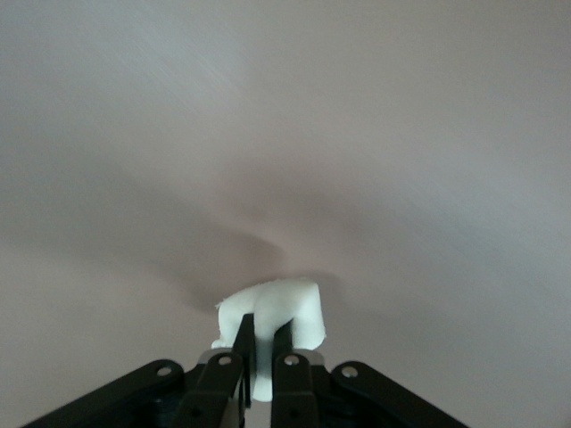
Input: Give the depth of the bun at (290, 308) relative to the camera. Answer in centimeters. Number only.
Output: 15.4
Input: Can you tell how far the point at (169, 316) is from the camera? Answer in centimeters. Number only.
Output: 21.6
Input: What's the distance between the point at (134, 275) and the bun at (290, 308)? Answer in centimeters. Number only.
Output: 10.9
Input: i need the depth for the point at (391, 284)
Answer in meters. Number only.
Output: 0.215
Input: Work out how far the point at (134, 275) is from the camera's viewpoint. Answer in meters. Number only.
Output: 0.208
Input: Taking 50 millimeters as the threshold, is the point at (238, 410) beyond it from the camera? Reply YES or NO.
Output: YES
